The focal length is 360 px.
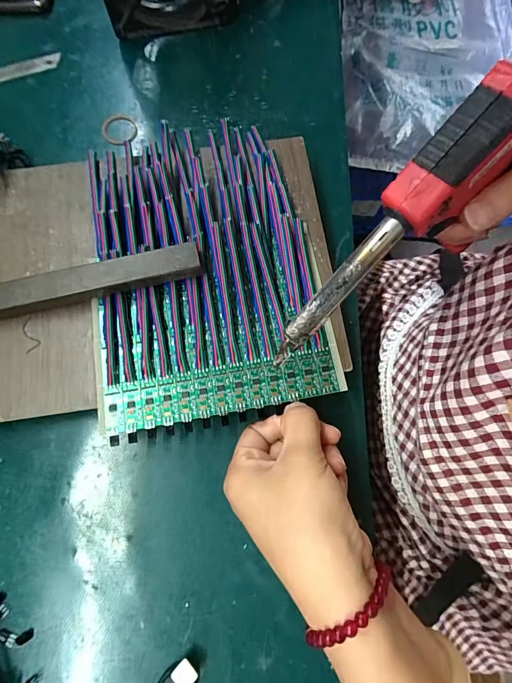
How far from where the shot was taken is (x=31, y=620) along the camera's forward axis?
0.771 ft

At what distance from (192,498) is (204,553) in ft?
0.12

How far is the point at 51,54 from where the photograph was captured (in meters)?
0.36

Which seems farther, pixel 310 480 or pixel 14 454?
pixel 14 454

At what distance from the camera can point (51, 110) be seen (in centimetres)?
34.4

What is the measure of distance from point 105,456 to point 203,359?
0.10 metres

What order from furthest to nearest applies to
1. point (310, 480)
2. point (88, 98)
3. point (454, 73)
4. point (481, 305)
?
point (454, 73)
point (88, 98)
point (481, 305)
point (310, 480)

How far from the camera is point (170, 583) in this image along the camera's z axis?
0.24 metres

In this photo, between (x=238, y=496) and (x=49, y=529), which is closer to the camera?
(x=238, y=496)

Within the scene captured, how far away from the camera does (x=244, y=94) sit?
0.35 m

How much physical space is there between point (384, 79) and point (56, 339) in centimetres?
79.3

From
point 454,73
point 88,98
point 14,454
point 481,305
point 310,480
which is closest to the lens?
point 310,480

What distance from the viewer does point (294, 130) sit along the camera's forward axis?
0.35m

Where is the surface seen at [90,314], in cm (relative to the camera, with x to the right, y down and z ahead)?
(-11.8, -1.9, 25.6)

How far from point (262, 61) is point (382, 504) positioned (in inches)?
17.96

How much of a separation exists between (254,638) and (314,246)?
0.27m

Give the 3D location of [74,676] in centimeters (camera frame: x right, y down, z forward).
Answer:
(-11.4, 21.0, 22.6)

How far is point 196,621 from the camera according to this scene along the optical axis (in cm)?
23.3

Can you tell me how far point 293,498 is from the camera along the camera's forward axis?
0.600 ft

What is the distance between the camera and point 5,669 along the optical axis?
0.23 meters

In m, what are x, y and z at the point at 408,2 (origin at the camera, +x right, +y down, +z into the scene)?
(0.351, -0.783, 0.832)

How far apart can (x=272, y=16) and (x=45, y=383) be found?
1.398ft

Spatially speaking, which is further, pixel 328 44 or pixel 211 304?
pixel 328 44
